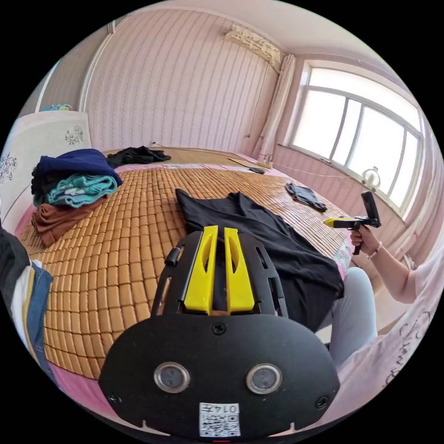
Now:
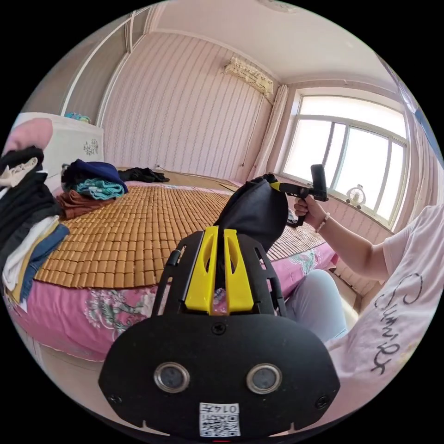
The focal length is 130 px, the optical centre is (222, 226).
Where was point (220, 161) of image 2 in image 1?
[224, 133]
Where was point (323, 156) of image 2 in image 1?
[337, 131]
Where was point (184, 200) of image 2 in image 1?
[199, 185]
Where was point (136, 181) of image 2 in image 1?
[131, 165]
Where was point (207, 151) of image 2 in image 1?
[209, 123]
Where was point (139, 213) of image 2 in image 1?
[145, 215]
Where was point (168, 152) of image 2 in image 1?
[164, 127]
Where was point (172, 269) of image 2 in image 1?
on the gripper
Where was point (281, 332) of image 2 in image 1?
on the gripper
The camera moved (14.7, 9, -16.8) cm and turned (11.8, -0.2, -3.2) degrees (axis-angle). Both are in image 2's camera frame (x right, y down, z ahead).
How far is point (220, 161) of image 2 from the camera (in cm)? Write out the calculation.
In image 1: (224, 133)
Lens distortion: too large to triangulate
Estimated depth ≈ 228.2 cm
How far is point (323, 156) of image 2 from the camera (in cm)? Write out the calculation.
In image 1: (337, 131)
Lens distortion: too large to triangulate
Estimated depth ≈ 166.4 cm
